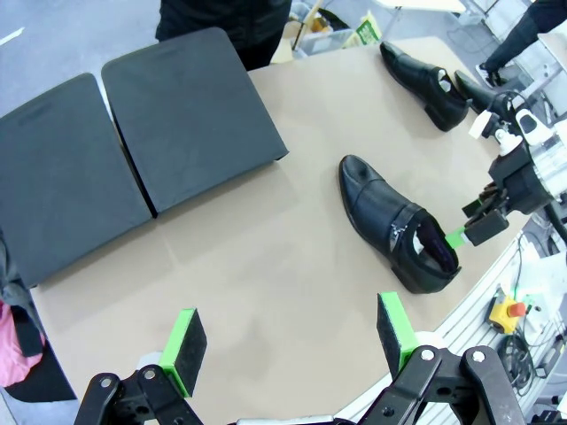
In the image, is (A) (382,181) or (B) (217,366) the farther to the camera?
(A) (382,181)

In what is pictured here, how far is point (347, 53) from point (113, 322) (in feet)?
2.38

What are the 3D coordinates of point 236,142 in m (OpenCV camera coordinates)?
(-0.070, -0.109, 0.456)

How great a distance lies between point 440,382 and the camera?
0.09 m

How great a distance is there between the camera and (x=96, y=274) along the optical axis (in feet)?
1.36

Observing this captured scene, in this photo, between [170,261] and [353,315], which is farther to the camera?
[353,315]

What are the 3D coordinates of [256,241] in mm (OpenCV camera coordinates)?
(-44, 36, 488)

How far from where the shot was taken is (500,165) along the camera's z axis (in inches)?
13.54

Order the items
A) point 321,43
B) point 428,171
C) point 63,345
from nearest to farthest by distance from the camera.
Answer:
1. point 63,345
2. point 428,171
3. point 321,43

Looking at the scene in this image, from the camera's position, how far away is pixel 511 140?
0.33m

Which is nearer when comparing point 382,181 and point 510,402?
point 510,402

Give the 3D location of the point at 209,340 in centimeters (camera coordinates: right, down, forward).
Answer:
(-10.7, 17.3, 42.4)

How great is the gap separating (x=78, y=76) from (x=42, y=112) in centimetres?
7.5

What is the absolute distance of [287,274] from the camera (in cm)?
48.2

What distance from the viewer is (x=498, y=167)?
1.137 feet

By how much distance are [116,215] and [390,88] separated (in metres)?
0.62

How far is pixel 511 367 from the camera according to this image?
629 mm

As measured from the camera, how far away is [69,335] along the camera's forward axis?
37.3 centimetres

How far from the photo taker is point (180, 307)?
0.43m

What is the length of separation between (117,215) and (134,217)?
0.02 meters

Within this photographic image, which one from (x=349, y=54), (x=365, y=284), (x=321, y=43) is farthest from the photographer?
(x=321, y=43)

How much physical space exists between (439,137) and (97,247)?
27.70 inches

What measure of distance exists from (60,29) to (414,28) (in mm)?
2956
